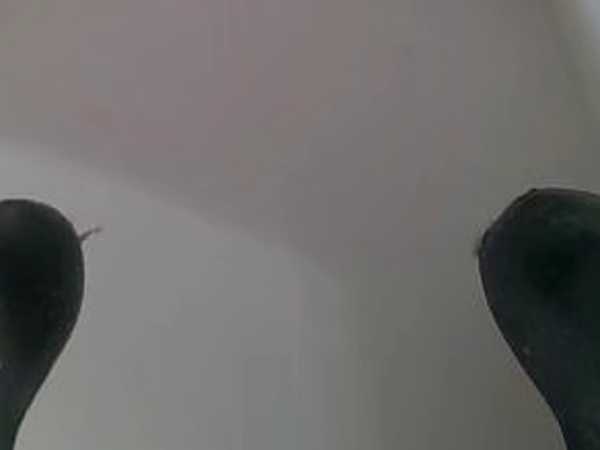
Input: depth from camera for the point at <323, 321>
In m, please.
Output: 0.136 m
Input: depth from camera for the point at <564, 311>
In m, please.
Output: 0.089 m
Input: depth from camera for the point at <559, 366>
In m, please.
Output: 0.092 m
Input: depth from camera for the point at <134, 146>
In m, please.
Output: 0.170 m
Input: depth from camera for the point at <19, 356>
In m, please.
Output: 0.084 m
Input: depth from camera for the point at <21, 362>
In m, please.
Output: 0.085 m
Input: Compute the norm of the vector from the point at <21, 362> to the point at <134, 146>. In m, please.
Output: 0.090 m
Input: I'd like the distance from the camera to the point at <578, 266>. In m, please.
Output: 0.085 m
